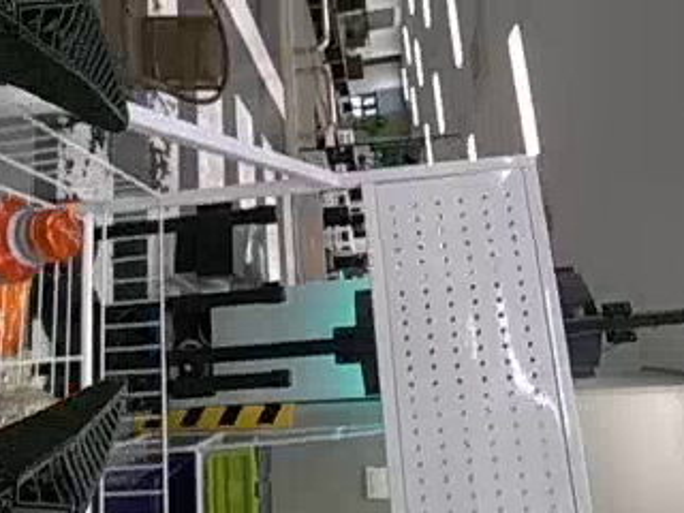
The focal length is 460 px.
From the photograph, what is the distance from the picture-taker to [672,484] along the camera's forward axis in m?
1.900

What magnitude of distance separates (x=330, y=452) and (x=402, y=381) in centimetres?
169.3

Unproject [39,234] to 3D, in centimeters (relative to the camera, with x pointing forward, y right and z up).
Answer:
(28.6, -19.6, 1.4)

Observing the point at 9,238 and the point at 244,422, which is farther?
the point at 244,422

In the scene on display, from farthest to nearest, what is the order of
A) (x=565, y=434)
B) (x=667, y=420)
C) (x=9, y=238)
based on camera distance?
1. (x=667, y=420)
2. (x=565, y=434)
3. (x=9, y=238)

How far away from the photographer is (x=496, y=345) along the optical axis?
48.5cm

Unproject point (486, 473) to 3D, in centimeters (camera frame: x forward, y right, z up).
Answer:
(46.9, 14.3, -21.6)

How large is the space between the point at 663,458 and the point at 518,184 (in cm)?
198.9

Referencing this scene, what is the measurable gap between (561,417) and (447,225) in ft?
0.732

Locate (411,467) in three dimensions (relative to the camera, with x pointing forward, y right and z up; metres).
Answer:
(0.474, 0.070, -0.214)

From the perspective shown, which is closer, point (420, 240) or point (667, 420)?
point (420, 240)

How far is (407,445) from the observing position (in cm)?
47.7

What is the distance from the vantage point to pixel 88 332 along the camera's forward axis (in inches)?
20.66

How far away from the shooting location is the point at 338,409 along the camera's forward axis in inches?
81.97

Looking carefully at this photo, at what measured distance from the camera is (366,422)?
2057 mm

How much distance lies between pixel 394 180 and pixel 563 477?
34.6cm

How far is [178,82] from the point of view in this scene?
1.813 metres

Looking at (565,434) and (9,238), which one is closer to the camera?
(9,238)

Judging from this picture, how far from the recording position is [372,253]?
0.511 m

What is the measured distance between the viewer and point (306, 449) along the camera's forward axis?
6.659 ft

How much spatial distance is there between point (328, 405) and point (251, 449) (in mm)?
432

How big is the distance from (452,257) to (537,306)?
99 millimetres

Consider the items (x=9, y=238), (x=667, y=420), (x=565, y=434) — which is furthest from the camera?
(x=667, y=420)
